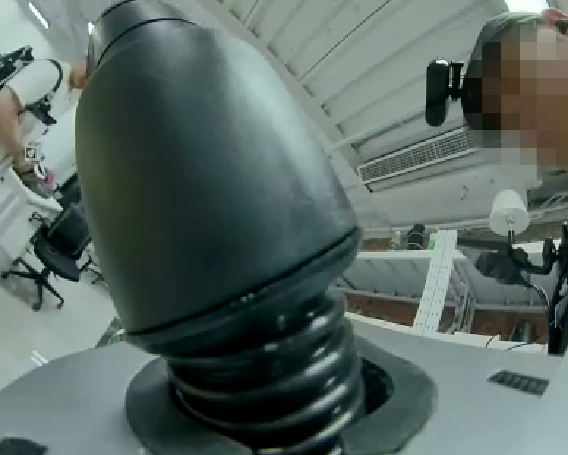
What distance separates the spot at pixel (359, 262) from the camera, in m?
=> 1.62 metres from the camera.
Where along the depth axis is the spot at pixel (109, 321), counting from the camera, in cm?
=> The camera is 234 centimetres from the spot at pixel (109, 321).
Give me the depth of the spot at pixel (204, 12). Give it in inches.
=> I'd estimate 54 inches.
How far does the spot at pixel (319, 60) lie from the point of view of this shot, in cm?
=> Maybe 156 centimetres.
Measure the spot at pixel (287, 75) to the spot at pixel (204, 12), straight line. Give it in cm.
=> approx 97 centimetres
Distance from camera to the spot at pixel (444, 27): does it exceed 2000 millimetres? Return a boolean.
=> False
